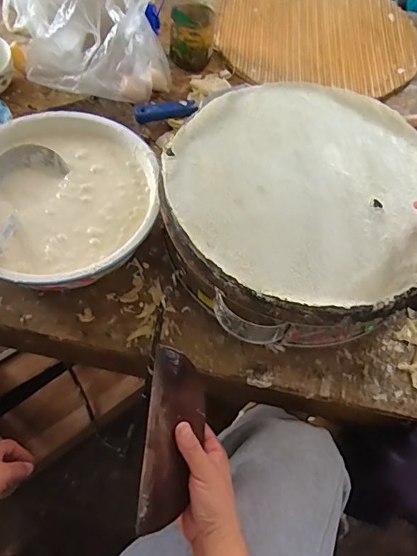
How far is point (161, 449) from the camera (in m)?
0.45
